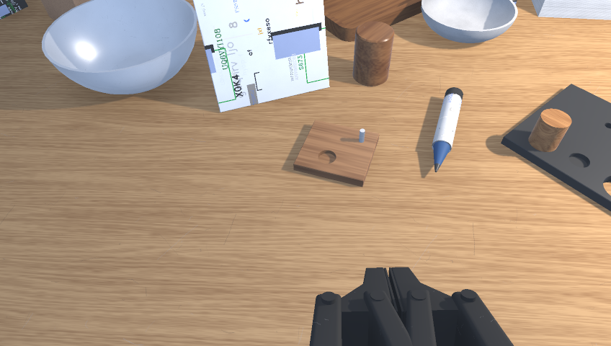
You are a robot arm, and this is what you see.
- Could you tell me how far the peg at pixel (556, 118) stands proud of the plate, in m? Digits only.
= 0.032
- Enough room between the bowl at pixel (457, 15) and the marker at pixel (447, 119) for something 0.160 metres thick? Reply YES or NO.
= NO
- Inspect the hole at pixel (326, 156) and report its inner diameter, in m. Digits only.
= 0.018
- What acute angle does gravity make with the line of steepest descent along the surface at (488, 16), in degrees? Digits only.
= 54
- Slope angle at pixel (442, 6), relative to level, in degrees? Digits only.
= 43
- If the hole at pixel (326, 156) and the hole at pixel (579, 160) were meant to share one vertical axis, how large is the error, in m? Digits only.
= 0.239
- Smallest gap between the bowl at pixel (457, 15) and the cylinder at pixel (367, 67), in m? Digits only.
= 0.081
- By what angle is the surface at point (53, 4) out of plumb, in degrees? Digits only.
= 0
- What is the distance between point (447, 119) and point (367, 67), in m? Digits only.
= 0.109
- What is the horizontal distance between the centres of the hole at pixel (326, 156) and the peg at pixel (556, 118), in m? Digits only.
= 0.214
